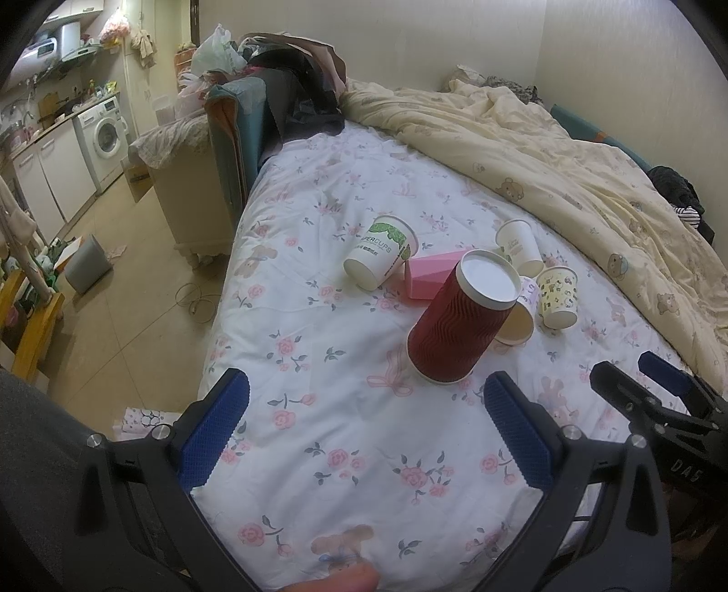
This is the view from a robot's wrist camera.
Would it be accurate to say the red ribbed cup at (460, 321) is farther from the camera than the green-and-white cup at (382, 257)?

No

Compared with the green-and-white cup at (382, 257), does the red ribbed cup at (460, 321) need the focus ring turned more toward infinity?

No

